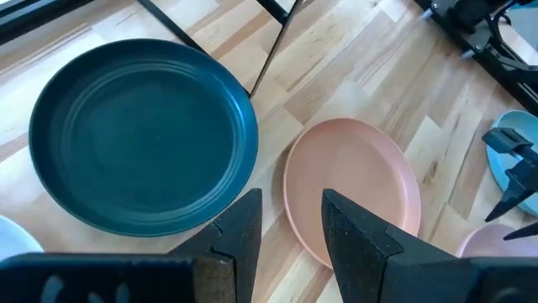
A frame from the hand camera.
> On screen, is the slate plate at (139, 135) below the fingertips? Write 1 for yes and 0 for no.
0
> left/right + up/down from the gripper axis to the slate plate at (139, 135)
left 5.6 in, then down 0.8 in
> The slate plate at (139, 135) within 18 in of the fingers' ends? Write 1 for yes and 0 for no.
1
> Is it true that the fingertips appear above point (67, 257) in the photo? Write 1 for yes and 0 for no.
1
